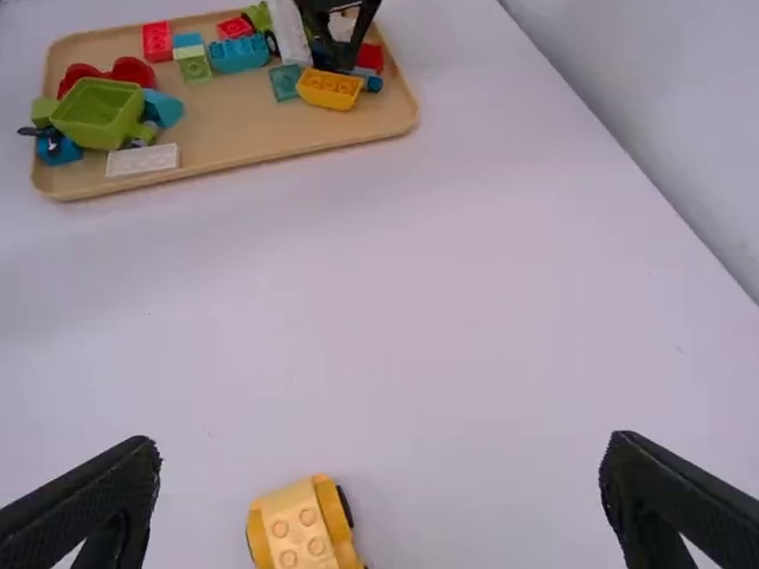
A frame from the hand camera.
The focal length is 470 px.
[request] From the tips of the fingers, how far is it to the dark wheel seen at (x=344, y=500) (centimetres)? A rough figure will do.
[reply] Estimated at 22 centimetres.
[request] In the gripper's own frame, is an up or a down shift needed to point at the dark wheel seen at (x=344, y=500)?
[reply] Go down.
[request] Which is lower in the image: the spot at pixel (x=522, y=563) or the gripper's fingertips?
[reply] In the image, the spot at pixel (x=522, y=563) appears lower than the gripper's fingertips.
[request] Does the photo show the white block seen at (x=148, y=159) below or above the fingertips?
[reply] The white block seen at (x=148, y=159) appears above the fingertips in the photo.
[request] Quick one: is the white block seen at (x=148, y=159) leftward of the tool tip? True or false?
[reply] True.
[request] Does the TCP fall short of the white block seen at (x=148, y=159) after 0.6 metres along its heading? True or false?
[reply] False.
